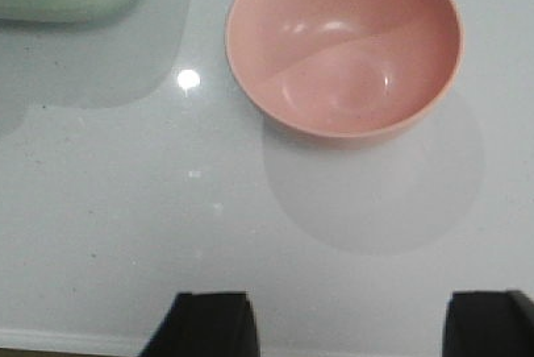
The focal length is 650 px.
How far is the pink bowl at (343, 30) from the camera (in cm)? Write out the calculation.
Physical size ~ 13.5 cm
Opposite edges: (226, 41), (461, 41)
Size in pixels = 461 - 226 = 235 px
Depth = focal length * physical size / size in pixels = 650 * 13.5 / 235 = 37.3 cm
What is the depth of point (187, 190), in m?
0.390
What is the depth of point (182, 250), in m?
0.374
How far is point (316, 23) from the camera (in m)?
0.408
